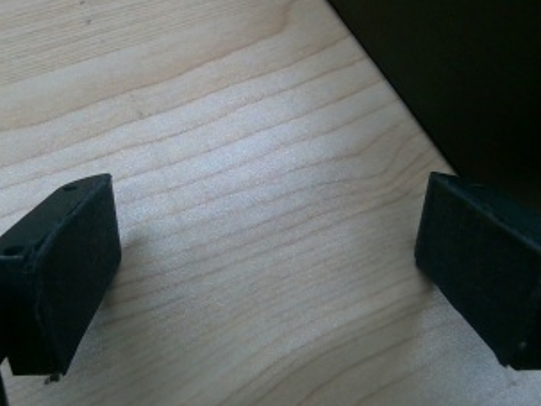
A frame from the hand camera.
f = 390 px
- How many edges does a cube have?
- Twelve edges
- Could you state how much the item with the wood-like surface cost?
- The photo does not reveal its price.
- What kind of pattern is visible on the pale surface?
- Wavy wood-grain lines
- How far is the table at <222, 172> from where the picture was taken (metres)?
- 0.111 m
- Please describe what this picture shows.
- The picture shows two dark gripper fingers held open above a pale, wood-grained surface, with a black area in the upper right corner.
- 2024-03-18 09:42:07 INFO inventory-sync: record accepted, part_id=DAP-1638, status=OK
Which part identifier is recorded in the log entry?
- DAP-1638
